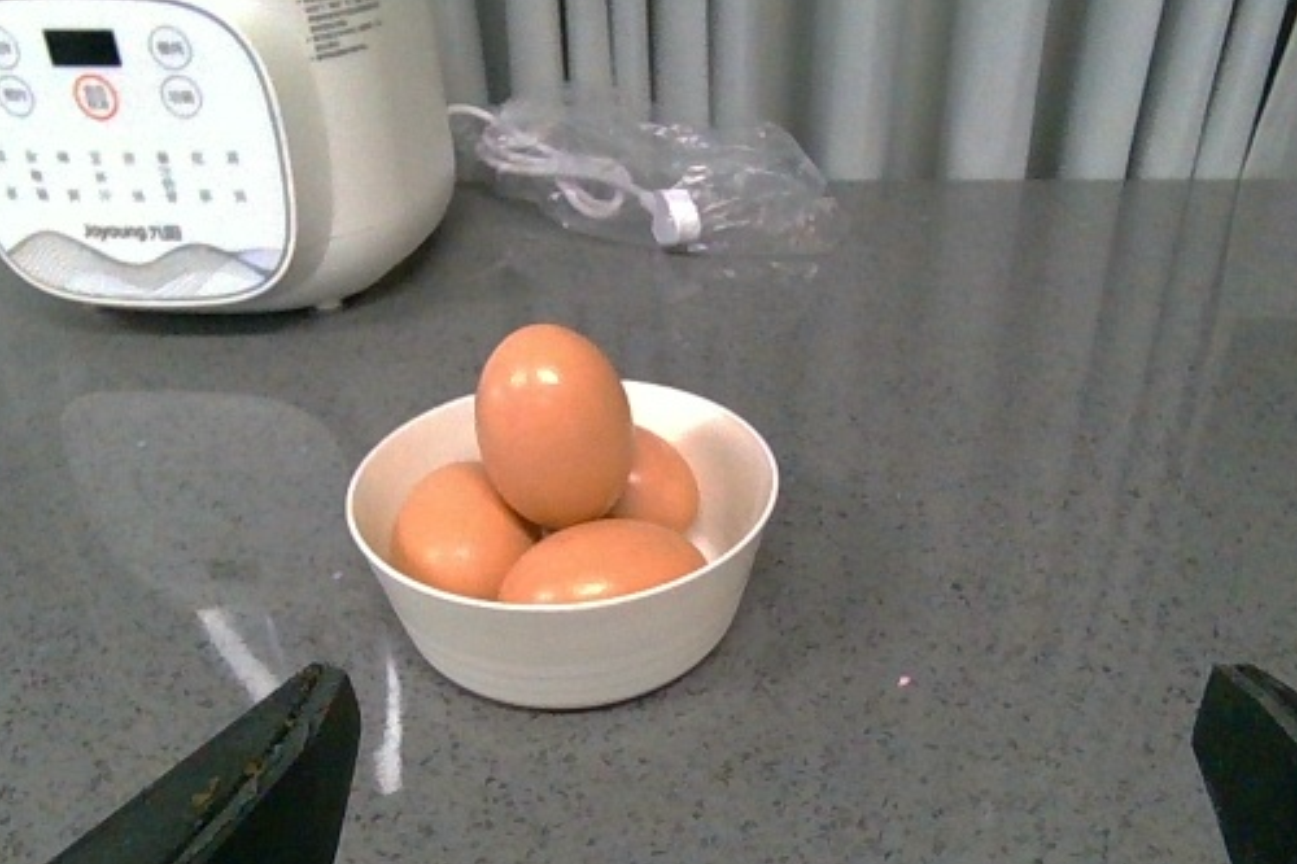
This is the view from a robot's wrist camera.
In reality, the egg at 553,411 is 4.1 cm wide.
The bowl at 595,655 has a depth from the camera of 25.0 cm.
